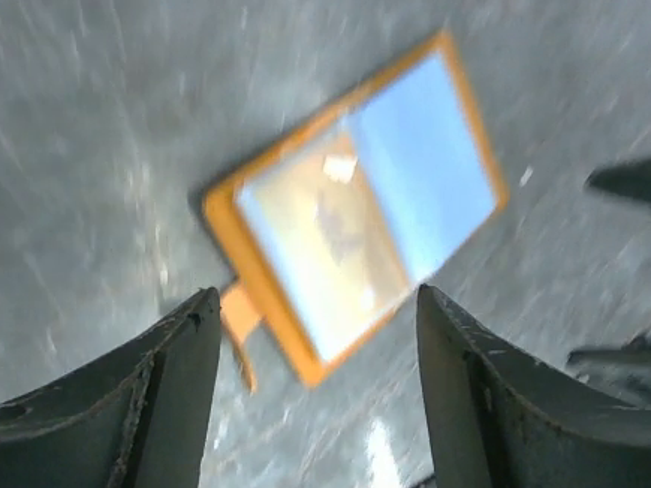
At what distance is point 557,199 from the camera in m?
0.37

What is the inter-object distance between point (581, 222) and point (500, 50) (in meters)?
0.14

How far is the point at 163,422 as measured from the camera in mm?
97

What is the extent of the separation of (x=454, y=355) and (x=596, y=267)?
34.5cm

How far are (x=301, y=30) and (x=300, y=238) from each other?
0.298 ft

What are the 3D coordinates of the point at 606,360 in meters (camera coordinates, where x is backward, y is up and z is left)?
(-0.213, -0.042, -0.102)

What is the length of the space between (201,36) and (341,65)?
69 millimetres

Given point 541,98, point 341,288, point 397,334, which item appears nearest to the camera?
point 341,288

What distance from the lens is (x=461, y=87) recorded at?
11.90 inches

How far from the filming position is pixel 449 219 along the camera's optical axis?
30.6 centimetres

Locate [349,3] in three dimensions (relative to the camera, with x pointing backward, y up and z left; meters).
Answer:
(-0.266, 0.111, -0.011)

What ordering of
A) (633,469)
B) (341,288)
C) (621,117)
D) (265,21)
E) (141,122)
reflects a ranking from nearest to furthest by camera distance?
1. (633,469)
2. (141,122)
3. (265,21)
4. (341,288)
5. (621,117)

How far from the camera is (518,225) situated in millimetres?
355

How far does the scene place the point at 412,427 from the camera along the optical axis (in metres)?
0.32

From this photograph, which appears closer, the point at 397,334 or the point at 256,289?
the point at 256,289

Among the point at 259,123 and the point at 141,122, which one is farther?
the point at 259,123

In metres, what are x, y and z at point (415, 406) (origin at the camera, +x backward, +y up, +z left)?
(-0.322, -0.088, -0.049)

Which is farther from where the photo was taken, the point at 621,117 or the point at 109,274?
the point at 621,117

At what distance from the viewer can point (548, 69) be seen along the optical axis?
0.35 m

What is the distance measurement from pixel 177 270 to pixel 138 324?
0.084 ft

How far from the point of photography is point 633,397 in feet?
0.72

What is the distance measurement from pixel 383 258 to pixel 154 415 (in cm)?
20.0

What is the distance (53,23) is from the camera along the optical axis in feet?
0.65
